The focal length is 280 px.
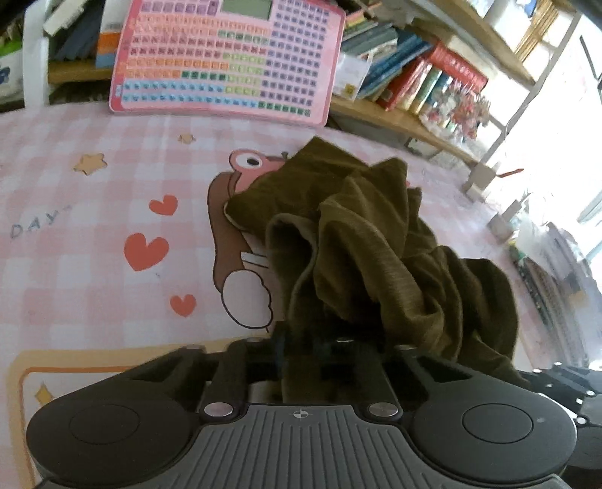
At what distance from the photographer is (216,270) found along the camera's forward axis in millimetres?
189

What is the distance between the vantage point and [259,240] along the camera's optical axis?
22.0 cm

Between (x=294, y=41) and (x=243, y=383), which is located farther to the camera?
(x=294, y=41)

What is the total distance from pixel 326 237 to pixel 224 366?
0.090 metres

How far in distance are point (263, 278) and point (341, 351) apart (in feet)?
0.376

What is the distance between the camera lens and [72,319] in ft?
0.412

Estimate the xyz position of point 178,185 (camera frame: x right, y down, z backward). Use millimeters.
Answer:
(-108, -65, -224)

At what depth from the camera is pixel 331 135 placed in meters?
0.401

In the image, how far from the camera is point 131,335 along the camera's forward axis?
139 mm

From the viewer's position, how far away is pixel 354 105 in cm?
44.4

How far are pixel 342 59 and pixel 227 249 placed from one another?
1.274 feet

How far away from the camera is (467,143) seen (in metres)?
0.591

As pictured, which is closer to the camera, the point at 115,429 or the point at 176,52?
the point at 115,429

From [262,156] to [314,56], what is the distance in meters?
0.198

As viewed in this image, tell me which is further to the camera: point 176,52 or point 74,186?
point 176,52

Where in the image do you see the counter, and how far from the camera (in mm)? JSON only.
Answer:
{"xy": [94, 210], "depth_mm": 175}

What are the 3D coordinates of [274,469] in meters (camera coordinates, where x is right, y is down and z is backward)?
(-0.005, 0.039, -0.041)

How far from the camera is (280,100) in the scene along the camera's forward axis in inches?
13.75
